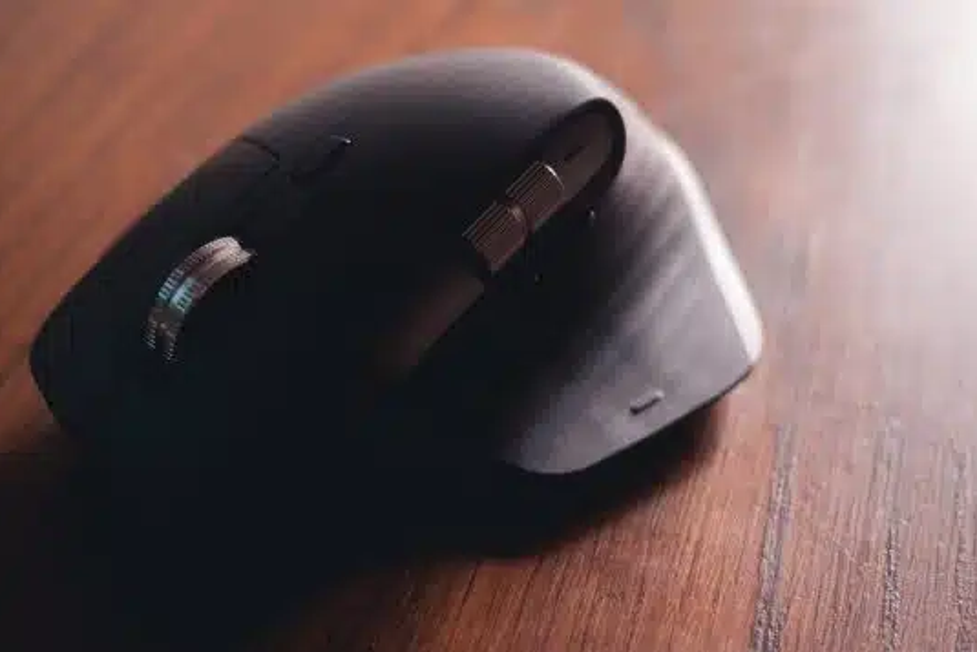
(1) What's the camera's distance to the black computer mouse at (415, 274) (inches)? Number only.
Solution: 13.2
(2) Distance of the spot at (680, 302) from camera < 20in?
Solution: Yes
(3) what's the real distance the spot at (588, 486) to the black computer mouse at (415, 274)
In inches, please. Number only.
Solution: 1.9
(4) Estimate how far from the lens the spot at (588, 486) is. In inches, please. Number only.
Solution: 14.1
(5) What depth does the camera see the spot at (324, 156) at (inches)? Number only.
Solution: 13.8
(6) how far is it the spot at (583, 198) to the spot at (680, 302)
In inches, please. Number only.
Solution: 1.0
